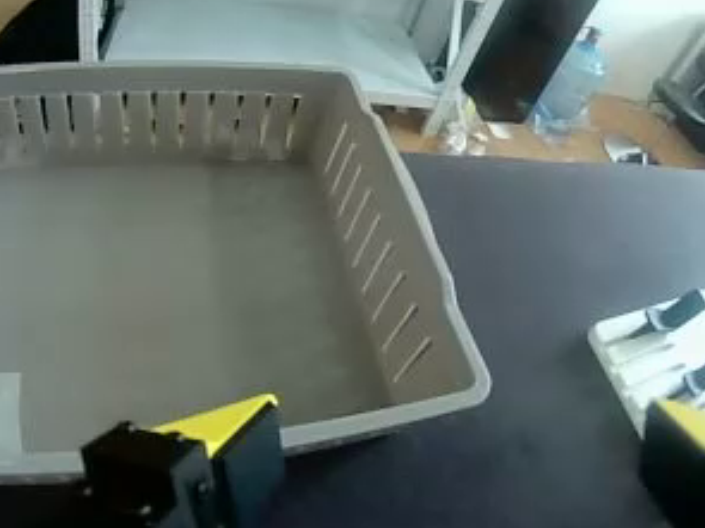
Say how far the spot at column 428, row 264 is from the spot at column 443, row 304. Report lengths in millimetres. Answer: 23
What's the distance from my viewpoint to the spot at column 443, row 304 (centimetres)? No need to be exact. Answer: 24
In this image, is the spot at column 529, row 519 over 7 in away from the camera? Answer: Yes
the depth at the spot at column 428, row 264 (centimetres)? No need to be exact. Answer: 25
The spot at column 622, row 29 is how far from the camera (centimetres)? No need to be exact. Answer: 199
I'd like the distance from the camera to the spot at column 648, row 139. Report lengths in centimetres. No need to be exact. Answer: 220
